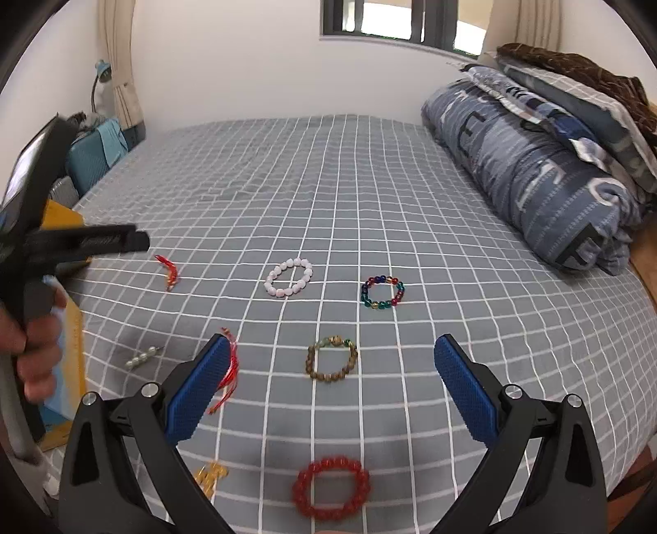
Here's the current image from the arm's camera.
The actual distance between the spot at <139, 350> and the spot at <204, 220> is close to 321 millimetres.
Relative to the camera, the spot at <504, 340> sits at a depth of 284 millimetres.
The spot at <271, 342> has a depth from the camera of 288 millimetres.
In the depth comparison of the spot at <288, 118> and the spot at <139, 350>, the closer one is the spot at <139, 350>.
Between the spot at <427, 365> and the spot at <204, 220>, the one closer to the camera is the spot at <427, 365>.
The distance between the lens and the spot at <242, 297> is 339 millimetres.
